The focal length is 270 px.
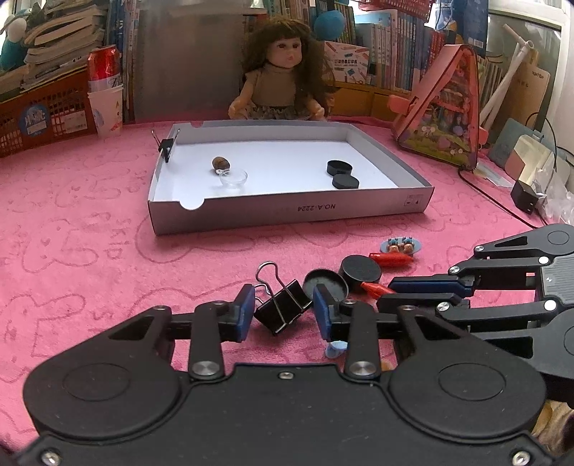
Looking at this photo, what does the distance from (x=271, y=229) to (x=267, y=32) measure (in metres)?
0.373

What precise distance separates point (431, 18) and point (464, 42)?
0.412ft

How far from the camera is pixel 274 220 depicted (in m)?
0.240

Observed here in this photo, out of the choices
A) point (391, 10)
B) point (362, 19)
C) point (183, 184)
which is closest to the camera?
point (183, 184)

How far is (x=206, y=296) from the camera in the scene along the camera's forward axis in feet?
0.577

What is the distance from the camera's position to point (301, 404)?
0.047 meters

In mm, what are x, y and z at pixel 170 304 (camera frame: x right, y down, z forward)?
(-79, 53, 166)

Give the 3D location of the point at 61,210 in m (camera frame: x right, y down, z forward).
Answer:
(-0.259, -0.019, 0.227)

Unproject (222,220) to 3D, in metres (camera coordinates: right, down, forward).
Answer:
(-0.054, -0.006, 0.224)

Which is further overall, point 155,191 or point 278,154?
point 278,154

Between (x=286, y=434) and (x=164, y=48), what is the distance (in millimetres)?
605

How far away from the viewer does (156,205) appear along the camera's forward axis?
0.197m

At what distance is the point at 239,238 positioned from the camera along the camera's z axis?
0.740 feet

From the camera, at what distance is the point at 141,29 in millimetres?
375

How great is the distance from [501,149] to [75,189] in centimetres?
91.7

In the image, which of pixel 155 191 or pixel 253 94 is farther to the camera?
pixel 253 94

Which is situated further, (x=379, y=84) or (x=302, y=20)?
(x=379, y=84)

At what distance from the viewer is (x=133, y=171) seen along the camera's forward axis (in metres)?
0.305

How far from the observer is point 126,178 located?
0.954 ft

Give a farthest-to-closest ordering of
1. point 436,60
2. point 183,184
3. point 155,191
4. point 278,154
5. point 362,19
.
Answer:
point 362,19
point 436,60
point 278,154
point 183,184
point 155,191

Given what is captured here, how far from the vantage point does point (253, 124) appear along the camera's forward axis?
0.399m

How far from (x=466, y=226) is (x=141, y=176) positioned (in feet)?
1.357

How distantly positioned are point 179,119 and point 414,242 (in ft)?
1.610
